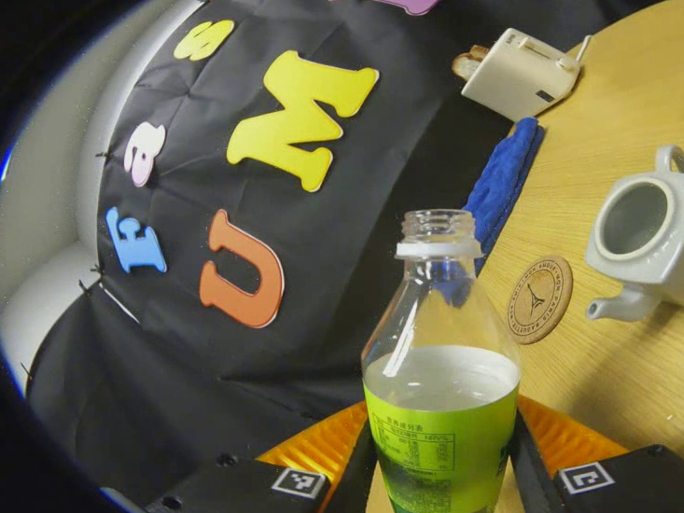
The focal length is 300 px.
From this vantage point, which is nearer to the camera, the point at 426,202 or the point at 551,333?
the point at 551,333

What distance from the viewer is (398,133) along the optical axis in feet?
1.774

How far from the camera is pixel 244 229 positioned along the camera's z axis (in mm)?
681

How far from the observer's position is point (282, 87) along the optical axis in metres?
0.569

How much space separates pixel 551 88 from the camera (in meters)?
0.294

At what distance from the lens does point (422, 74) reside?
49.8cm

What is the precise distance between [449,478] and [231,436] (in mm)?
813

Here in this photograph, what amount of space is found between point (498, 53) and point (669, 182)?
15.44 inches

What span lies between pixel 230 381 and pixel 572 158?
0.949m

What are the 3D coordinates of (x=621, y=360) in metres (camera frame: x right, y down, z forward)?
(0.140, 0.062, 0.094)

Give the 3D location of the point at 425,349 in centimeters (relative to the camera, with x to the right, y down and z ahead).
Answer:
(2.6, 3.4, 8.9)

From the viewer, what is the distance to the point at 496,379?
7.9 cm

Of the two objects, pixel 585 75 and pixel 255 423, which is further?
pixel 255 423

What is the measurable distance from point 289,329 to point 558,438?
0.672 metres

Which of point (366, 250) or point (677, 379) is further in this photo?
point (366, 250)

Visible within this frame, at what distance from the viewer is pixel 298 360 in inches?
27.78

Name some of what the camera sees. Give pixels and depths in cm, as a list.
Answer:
- round cork coaster (539, 299): 19.1 cm
- white teapot (663, 239): 5.7 cm

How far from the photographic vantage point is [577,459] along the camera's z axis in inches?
1.93
